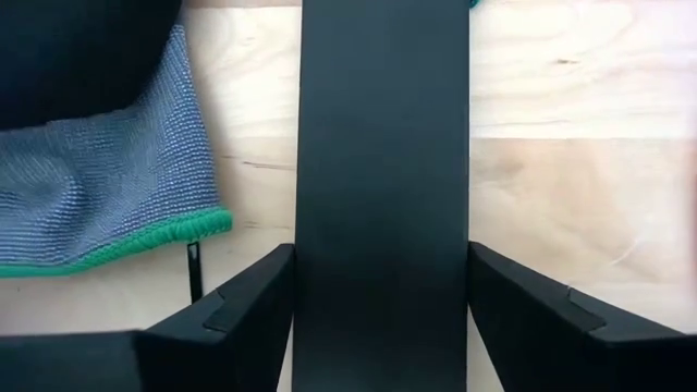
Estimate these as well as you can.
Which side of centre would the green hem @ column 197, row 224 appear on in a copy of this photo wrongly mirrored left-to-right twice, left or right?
left

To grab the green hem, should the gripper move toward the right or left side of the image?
left

